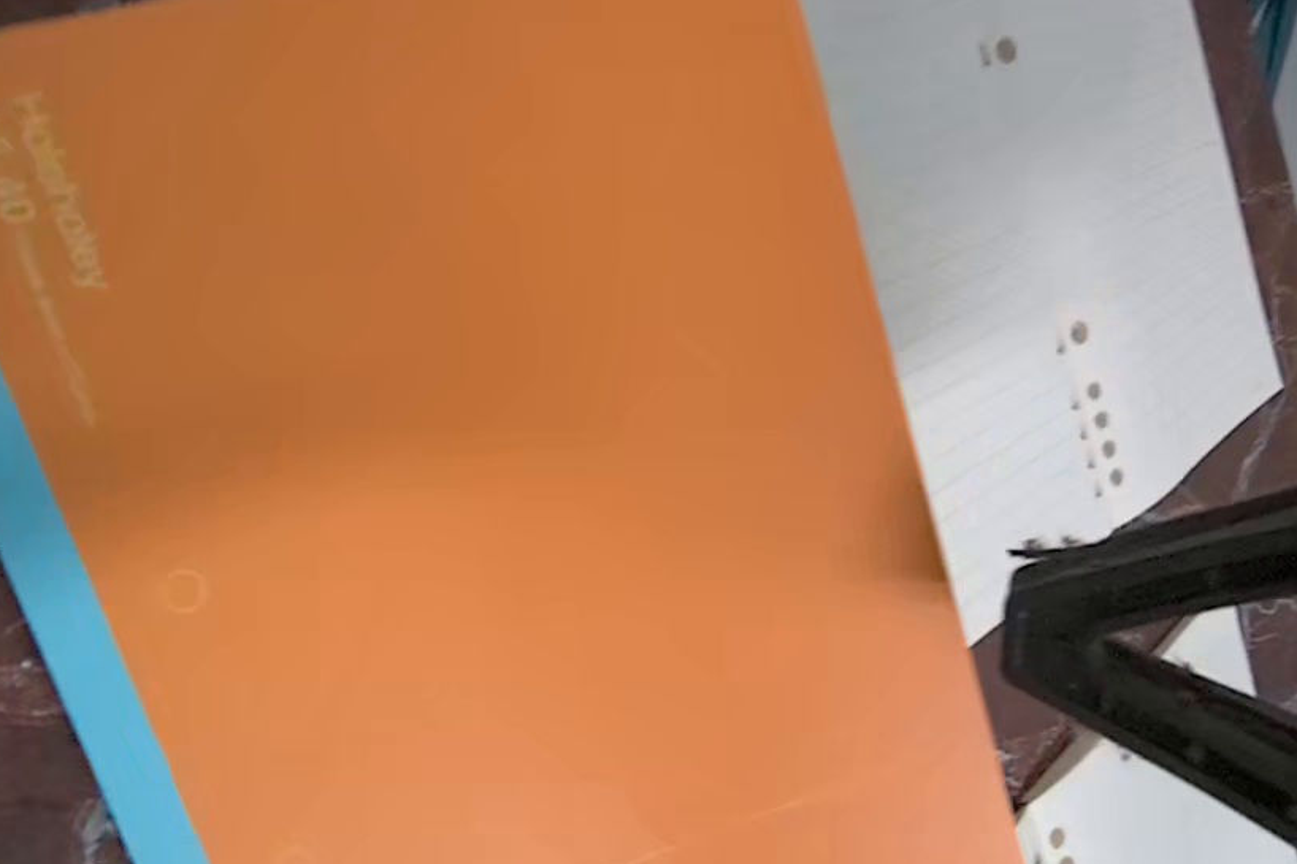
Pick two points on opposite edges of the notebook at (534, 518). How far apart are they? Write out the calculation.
True size ≈ 14.7 cm
Opposite edges: (73, 719), (892, 364)
Apparent size = √((892 − 73)² + (719 − 364)²) = 893 px
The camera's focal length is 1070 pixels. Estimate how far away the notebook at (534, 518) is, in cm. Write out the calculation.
Distance from the camera = focal length × true size ÷ apparent size = 1070 × 14.7 ÷ 893 = 17.6 cm
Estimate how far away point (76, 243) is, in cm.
16.7
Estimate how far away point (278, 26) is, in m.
0.174
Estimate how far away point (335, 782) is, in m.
0.186
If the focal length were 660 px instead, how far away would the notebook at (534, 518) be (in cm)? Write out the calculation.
Distance from the camera = focal length × true size ÷ apparent size = 660 × 14.7 ÷ 893 = 10.9 cm
